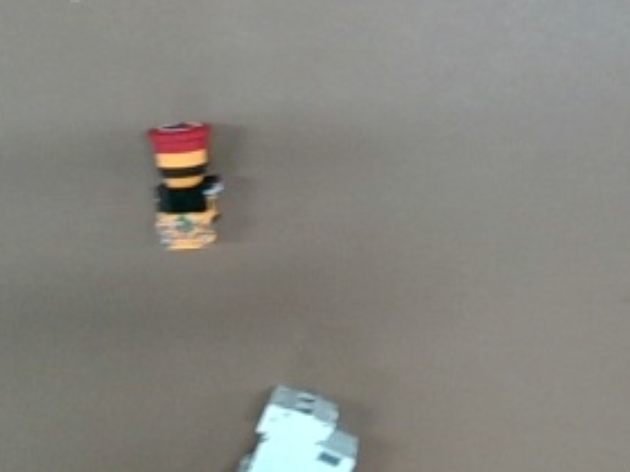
For this image, determine the depth of the spot at (206, 292). A rough figure will do. -> approx. 24 in
For this image, determine the depth of the spot at (16, 299). A rough figure will do. -> approx. 24 in
For this image, determine the depth of the spot at (493, 37). A rough figure will do. -> approx. 22 in
For this image, determine the depth of the spot at (468, 315). A rough figure will do. -> approx. 23 in
For this image, determine the depth of the spot at (204, 39). A rough figure will do. -> approx. 22 in
For this image, determine the depth of the spot at (335, 50). A rough figure will do. -> approx. 22 in
how far the spot at (459, 59) from the spot at (16, 299)
A rough figure will do. -> approx. 13 in
Estimate how far from the lens the spot at (459, 59) is. A rough figure will do. -> approx. 22 in
